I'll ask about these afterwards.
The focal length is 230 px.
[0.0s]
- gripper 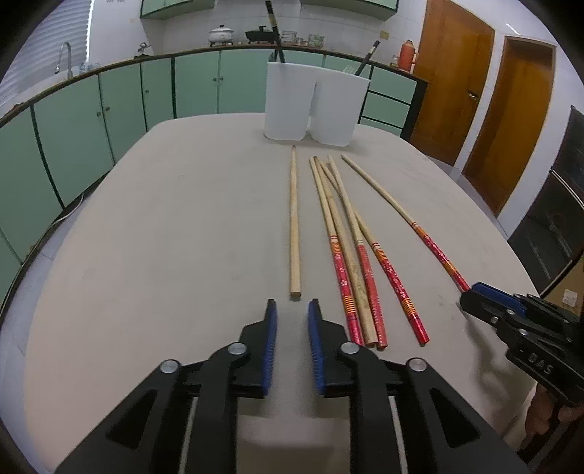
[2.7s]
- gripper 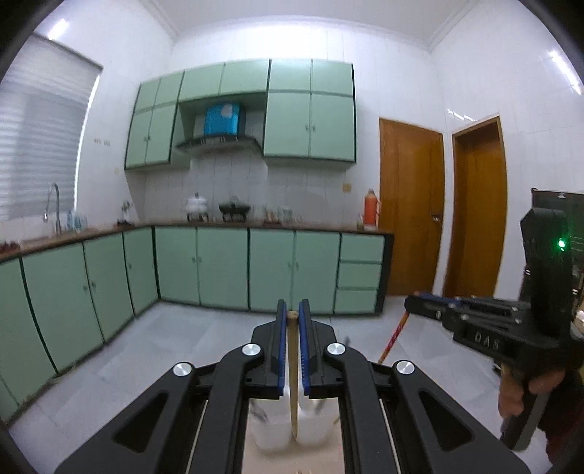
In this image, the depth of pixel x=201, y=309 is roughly one hundred eighty-eight centimetres.
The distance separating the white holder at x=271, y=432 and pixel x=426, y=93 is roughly three hundred twenty-nine centimetres.
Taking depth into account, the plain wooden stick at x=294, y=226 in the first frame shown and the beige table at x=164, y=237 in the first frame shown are eleven centimetres apart.
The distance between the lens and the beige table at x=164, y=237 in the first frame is sixteen centimetres.
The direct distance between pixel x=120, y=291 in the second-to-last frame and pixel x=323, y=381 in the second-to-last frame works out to fourteen centimetres.
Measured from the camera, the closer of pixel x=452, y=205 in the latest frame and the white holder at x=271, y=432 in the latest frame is the white holder at x=271, y=432 in the latest frame.
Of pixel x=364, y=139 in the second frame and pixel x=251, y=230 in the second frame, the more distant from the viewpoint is pixel x=364, y=139 in the second frame.
